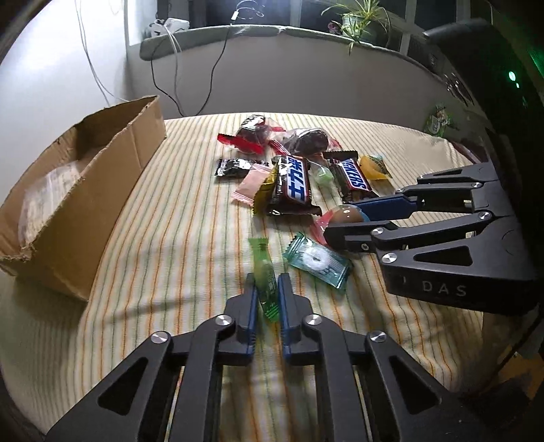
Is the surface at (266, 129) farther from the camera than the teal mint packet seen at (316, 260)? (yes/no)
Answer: Yes
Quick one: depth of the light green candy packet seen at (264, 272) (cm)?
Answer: ~11.4 centimetres
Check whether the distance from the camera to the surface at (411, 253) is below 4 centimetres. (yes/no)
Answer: No
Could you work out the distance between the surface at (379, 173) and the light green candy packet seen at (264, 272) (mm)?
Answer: ~171 millimetres
